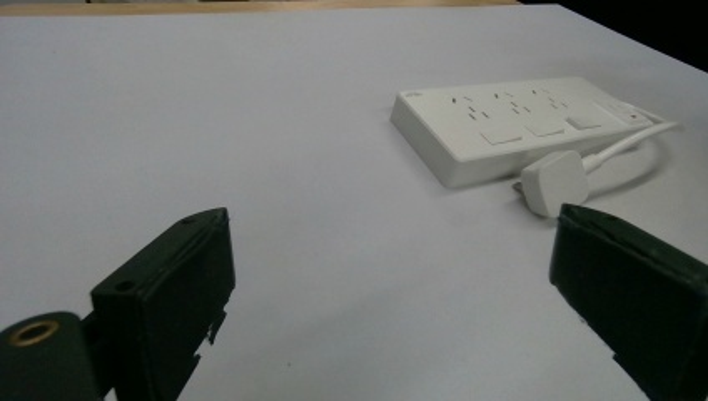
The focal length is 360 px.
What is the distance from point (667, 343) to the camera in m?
0.063

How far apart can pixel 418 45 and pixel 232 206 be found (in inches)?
12.13

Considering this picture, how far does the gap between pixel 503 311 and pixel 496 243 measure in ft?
0.151

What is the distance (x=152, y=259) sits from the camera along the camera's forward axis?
0.067 metres

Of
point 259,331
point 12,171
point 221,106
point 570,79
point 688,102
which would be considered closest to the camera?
point 259,331

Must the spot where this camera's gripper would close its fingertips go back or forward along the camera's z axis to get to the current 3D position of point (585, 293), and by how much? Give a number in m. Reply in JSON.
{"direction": "back", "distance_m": 0.033}

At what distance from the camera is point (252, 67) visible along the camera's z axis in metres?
0.321

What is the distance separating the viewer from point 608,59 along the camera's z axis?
47.8cm

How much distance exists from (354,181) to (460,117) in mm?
95

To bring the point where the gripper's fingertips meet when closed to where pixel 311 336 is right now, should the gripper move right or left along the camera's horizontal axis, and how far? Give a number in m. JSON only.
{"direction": "left", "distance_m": 0.029}

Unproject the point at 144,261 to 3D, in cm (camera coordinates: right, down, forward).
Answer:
(-3.9, 1.1, 6.7)

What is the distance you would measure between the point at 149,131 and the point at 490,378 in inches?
9.71

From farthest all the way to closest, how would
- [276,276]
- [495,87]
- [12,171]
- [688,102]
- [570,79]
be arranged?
[688,102] → [570,79] → [495,87] → [12,171] → [276,276]

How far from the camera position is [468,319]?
0.582ft

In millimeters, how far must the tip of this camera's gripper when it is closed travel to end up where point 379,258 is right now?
86

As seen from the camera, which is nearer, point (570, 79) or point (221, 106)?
point (221, 106)

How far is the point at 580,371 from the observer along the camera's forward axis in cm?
16.7

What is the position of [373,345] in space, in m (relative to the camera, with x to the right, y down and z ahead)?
(0.008, 0.064, 0.162)

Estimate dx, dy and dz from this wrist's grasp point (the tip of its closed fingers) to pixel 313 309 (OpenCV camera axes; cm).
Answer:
(-2.9, 4.4, 5.6)

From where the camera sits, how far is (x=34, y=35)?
30.0cm

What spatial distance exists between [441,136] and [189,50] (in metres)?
0.240

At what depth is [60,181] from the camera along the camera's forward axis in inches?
7.85

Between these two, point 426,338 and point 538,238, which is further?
point 538,238

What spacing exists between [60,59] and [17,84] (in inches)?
1.69

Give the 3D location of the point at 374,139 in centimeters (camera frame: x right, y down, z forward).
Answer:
(1.5, -4.6, 27.2)

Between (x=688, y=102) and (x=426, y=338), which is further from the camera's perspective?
(x=688, y=102)

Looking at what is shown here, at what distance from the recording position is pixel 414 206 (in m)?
0.228
